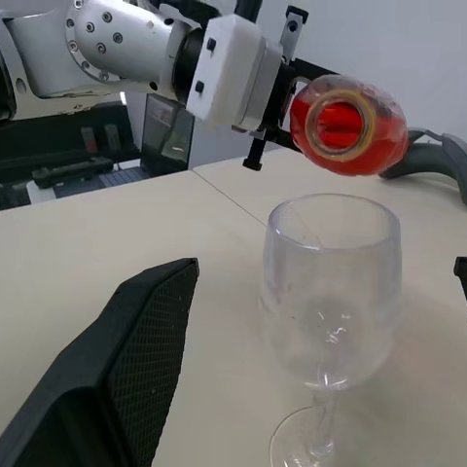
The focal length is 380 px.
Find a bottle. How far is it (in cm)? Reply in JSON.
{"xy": [346, 124], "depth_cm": 19.4}
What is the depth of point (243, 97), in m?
0.185
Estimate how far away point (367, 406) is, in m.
0.277
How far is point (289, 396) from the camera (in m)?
0.284
